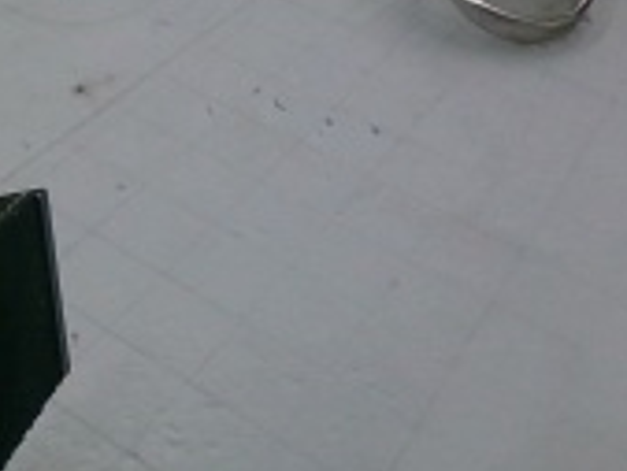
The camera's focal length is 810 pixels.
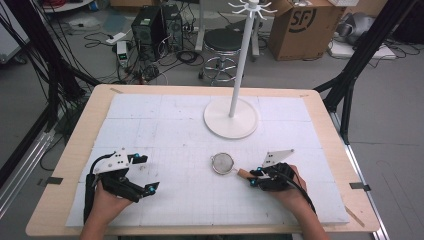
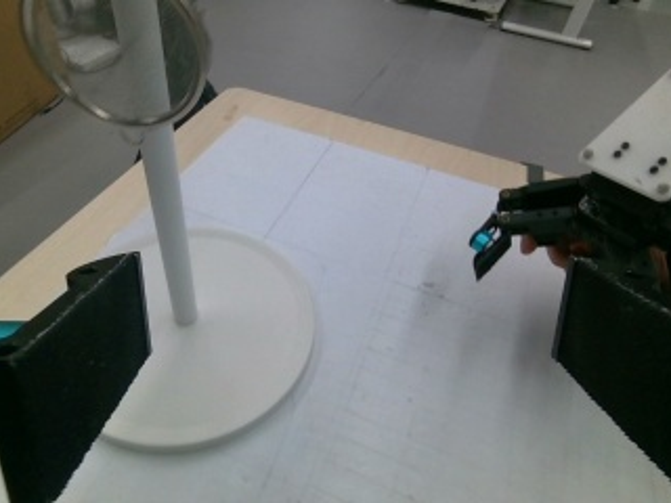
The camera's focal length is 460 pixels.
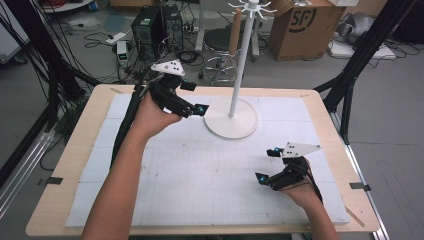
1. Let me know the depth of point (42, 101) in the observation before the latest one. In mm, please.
1632mm.
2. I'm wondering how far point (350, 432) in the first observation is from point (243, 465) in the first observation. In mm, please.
24mm.
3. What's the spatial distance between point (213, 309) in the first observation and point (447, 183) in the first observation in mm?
77mm.
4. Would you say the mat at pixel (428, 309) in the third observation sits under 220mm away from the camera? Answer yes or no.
No.
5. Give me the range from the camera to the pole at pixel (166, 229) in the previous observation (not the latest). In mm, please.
286mm.
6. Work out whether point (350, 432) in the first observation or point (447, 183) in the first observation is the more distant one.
Point (447, 183) in the first observation.
